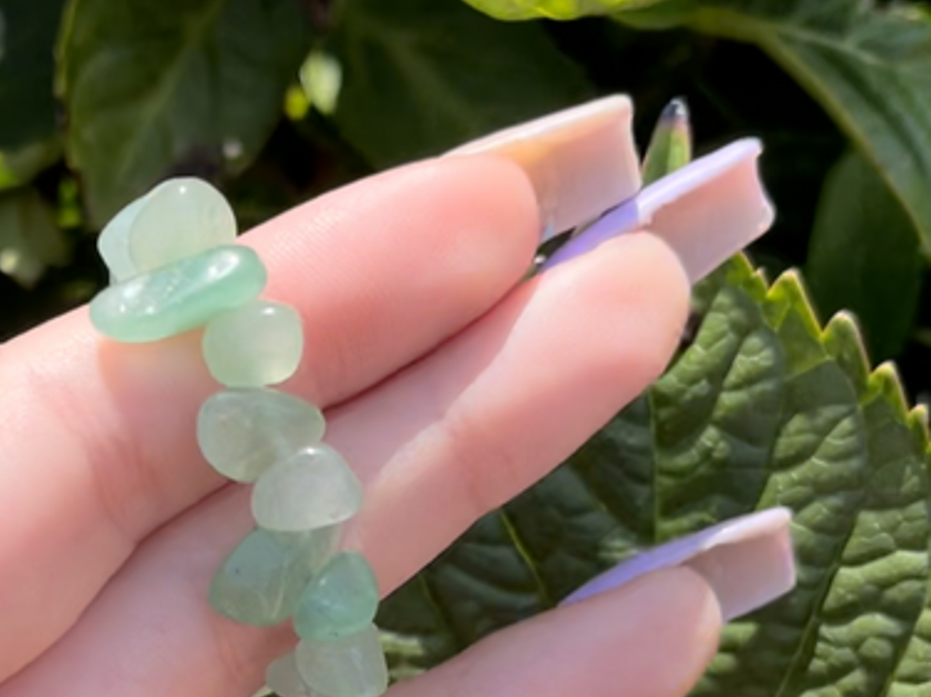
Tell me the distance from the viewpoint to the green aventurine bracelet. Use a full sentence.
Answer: The camera sees the green aventurine bracelet at a depth of 262 mm.
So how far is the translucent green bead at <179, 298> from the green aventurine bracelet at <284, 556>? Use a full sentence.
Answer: Measured point to point, the translucent green bead at <179, 298> and the green aventurine bracelet at <284, 556> are 26 mm apart.
